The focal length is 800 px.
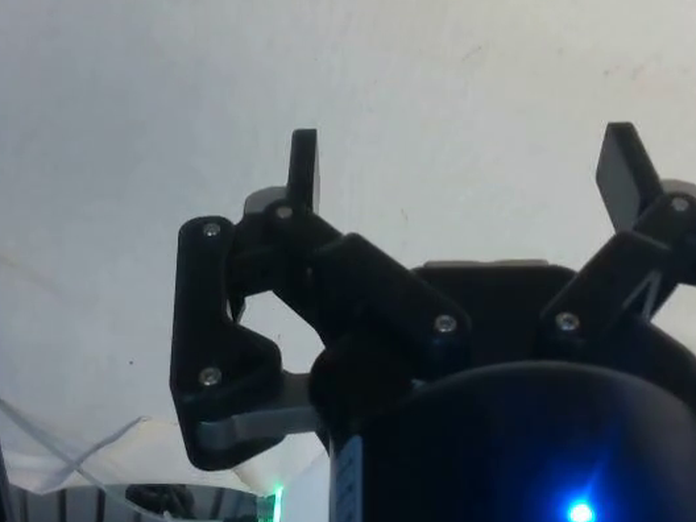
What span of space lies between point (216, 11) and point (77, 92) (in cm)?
10.8

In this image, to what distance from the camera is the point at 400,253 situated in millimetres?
588

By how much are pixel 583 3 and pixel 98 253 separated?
373 millimetres

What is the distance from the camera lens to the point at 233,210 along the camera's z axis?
561 mm

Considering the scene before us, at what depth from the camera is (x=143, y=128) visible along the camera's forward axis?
51.6 cm

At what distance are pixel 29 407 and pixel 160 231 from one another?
26.3cm

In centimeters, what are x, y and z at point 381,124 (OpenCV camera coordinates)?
(2.1, -8.7, 51.0)

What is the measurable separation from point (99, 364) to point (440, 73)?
0.39 meters

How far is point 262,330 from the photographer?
0.65m

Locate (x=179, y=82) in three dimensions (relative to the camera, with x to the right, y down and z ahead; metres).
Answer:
(-0.103, -0.110, 0.491)

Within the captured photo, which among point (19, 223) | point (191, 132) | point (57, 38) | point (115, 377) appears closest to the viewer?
point (57, 38)

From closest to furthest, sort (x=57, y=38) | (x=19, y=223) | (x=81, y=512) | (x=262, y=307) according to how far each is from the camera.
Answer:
1. (x=57, y=38)
2. (x=19, y=223)
3. (x=262, y=307)
4. (x=81, y=512)

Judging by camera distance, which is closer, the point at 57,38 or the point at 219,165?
the point at 57,38

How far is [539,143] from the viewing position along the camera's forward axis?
51.8 centimetres

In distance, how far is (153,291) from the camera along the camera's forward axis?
0.62 meters

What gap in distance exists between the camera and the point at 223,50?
0.48 metres

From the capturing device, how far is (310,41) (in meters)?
0.47

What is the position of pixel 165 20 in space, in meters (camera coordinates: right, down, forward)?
(-0.105, -0.139, 0.464)

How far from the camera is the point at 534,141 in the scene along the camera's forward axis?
51.7cm

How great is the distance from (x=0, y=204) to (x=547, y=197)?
1.245 feet

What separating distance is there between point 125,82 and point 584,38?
0.27 meters

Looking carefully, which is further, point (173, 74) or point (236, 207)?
point (236, 207)

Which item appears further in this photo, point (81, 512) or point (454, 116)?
point (81, 512)
